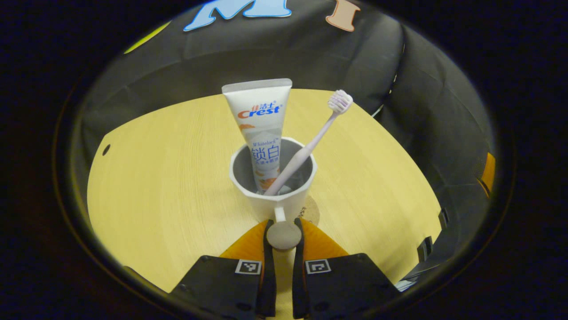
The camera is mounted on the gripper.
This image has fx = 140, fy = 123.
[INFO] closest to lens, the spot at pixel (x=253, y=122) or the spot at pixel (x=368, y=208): the spot at pixel (x=253, y=122)
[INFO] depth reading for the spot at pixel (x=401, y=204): 24.7 cm
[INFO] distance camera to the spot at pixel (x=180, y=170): 22.3 cm
